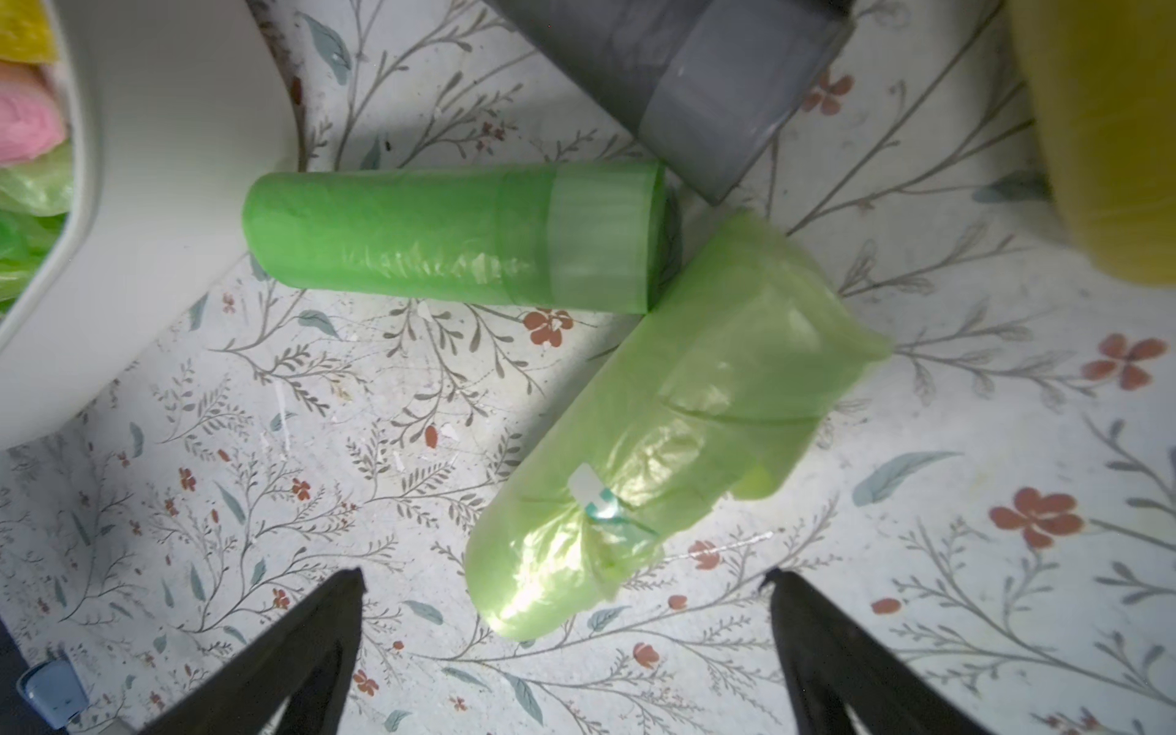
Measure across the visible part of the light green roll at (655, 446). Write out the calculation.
Physical size ≈ 4.7 cm
Opposite edges: (586, 388), (717, 498)
Size in pixels = √((717 - 586)² + (498 - 388)²) = 171 px
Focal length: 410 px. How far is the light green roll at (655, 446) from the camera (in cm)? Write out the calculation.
Distance from the camera = focal length · physical size / size in pixels = 410 · 4.7 / 171 = 11.3 cm
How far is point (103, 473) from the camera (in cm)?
30.8
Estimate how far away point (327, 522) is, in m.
0.23
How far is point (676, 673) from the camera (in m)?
0.18
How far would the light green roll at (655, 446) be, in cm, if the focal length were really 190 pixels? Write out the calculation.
Distance from the camera = focal length · physical size / size in pixels = 190 · 4.7 / 171 = 5.2 cm
